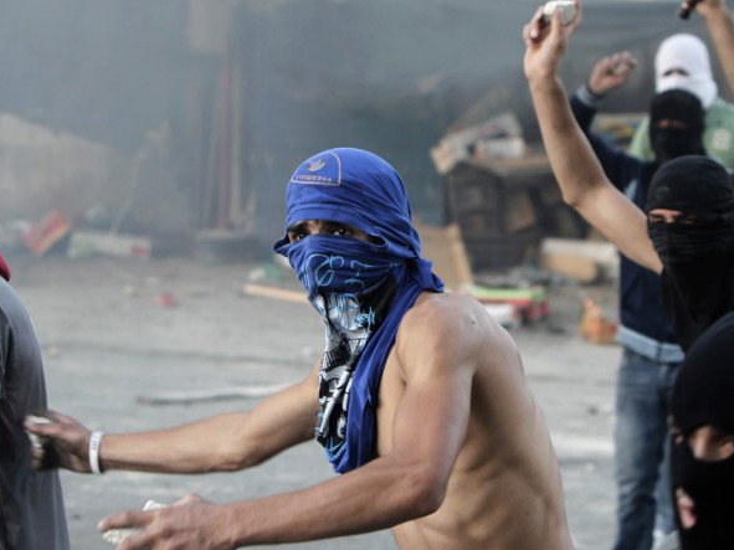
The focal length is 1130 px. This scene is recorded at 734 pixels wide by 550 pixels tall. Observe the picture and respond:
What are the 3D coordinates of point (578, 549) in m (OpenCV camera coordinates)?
(0.99, 1.28, 5.29)

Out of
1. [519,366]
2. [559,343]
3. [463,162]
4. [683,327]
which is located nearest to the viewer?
[519,366]

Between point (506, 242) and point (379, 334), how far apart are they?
11102 mm

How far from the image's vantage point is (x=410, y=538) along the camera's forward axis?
2.59m

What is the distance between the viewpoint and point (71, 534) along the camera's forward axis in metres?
5.46

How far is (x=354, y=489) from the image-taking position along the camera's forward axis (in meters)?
2.03

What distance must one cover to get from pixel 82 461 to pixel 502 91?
37.9ft

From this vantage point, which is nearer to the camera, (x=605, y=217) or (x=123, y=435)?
(x=123, y=435)

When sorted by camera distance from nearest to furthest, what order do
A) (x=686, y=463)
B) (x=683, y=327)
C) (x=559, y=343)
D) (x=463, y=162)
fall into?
(x=686, y=463)
(x=683, y=327)
(x=559, y=343)
(x=463, y=162)

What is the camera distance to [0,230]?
1413 centimetres

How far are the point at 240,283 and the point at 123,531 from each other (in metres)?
11.2

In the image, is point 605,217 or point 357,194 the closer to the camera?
point 357,194

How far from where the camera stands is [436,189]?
14269 mm

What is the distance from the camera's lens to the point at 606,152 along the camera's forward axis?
478cm

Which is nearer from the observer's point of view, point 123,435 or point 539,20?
point 123,435

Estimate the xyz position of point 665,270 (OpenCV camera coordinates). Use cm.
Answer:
(85, -1, 322)

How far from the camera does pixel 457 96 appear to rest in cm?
1386

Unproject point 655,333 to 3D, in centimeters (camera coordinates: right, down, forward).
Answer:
(115, 23, 453)

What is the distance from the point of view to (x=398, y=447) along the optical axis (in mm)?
2137

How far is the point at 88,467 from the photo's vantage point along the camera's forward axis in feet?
9.10

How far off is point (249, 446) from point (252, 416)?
0.08 meters

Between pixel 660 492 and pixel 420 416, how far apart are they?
2.84 metres

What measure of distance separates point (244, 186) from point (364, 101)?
2009 millimetres
